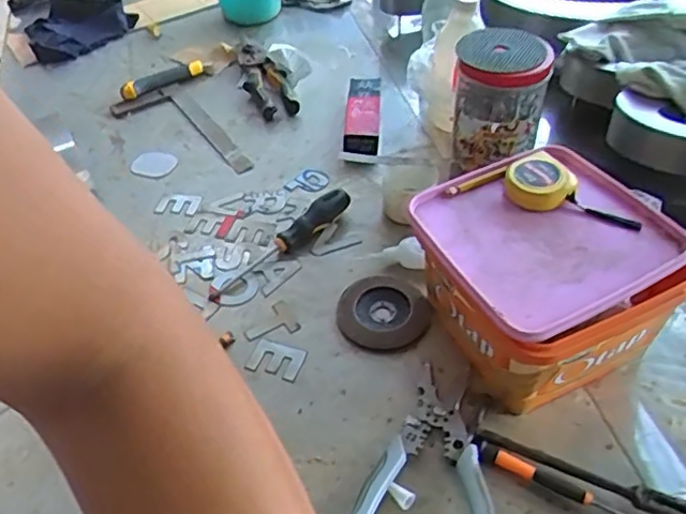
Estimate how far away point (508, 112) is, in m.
0.706
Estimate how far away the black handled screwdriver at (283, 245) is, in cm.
73.2
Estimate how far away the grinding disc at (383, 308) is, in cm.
66.6
